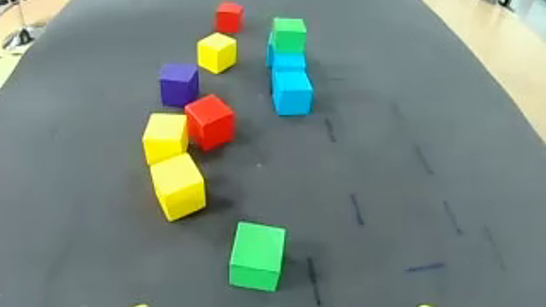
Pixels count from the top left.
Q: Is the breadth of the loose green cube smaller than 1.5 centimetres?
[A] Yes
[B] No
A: [B] No
